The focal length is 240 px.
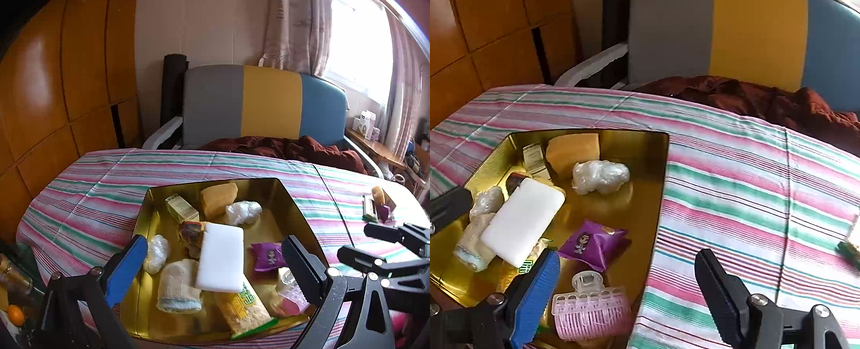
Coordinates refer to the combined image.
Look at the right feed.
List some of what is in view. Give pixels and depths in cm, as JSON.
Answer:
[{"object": "pink hair roller", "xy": [592, 315], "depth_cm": 16.1}]

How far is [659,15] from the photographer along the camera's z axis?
2.732ft

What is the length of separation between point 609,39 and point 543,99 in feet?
2.246

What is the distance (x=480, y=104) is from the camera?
62.6cm

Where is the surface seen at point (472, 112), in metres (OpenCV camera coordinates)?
(-0.542, -0.208, 0.589)

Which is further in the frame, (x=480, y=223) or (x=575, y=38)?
(x=575, y=38)

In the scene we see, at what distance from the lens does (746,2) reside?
2.171 feet

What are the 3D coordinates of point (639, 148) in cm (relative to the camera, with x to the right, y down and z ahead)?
(-0.7, -3.7, 33.3)

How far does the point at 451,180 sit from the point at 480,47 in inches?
29.48

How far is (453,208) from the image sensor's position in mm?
103

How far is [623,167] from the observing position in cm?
30.4

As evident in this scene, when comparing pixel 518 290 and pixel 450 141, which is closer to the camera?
pixel 518 290

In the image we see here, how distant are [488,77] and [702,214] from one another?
1061 millimetres

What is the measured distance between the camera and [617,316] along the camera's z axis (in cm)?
16.2

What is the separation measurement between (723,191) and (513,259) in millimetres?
263

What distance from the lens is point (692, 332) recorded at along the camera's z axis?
0.589ft

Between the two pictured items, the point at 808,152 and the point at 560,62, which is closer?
the point at 808,152

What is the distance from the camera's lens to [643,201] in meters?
0.299
